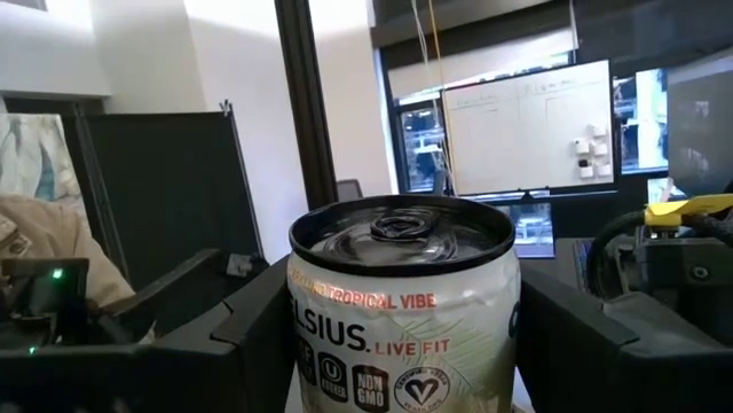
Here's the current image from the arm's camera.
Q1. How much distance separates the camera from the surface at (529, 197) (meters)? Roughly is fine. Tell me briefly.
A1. In camera coordinates, the surface at (529, 197) has a depth of 2.92 meters.

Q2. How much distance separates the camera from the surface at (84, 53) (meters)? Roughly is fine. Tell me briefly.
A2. In camera coordinates, the surface at (84, 53) has a depth of 2.20 meters.

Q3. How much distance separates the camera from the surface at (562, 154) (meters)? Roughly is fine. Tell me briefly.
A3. In camera coordinates, the surface at (562, 154) has a depth of 2.83 meters.

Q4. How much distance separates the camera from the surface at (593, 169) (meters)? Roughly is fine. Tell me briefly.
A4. In camera coordinates, the surface at (593, 169) has a depth of 2.76 meters.

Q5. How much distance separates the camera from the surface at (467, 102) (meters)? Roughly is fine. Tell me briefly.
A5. In camera coordinates, the surface at (467, 102) has a depth of 3.10 meters.

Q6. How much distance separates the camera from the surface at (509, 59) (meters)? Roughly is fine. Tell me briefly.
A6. In camera coordinates, the surface at (509, 59) has a depth of 3.08 meters.

